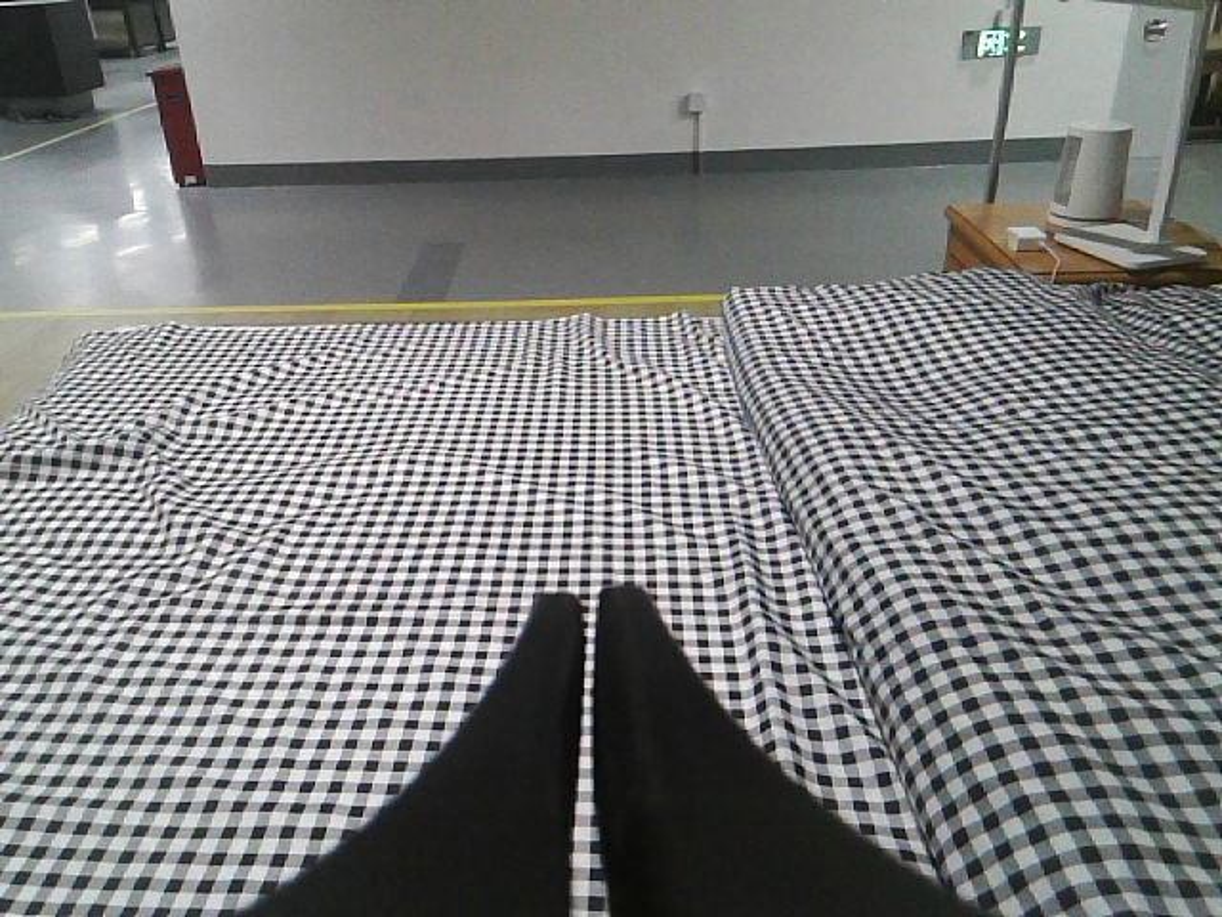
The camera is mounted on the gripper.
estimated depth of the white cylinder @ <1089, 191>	181.0cm
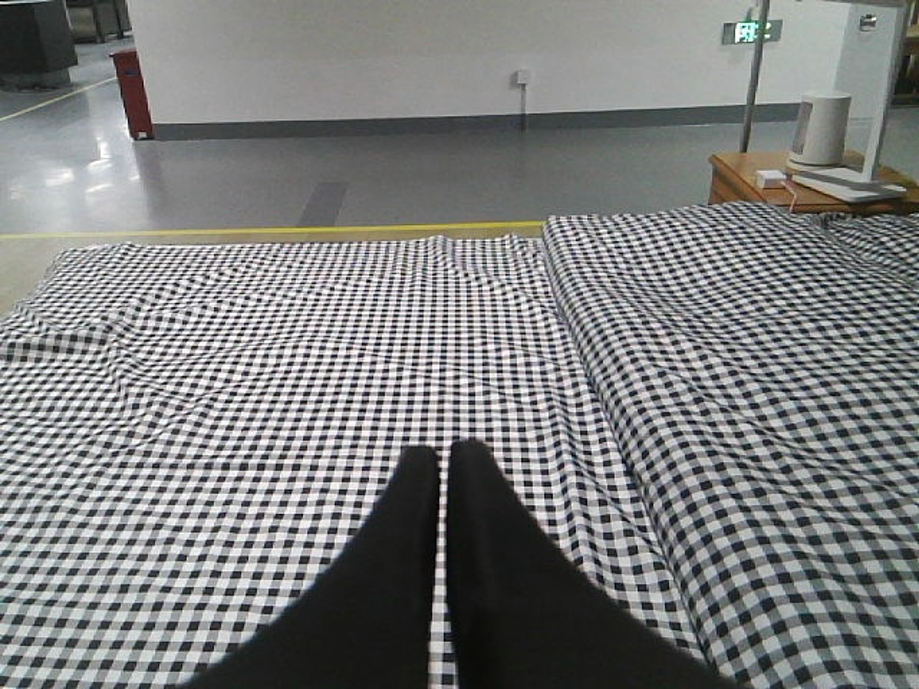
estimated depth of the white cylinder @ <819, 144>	181.0cm
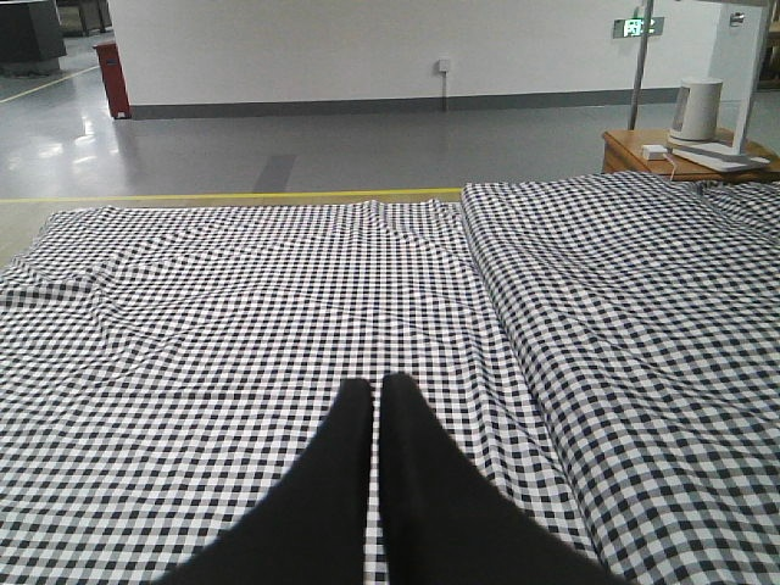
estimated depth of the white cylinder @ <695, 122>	180.9cm
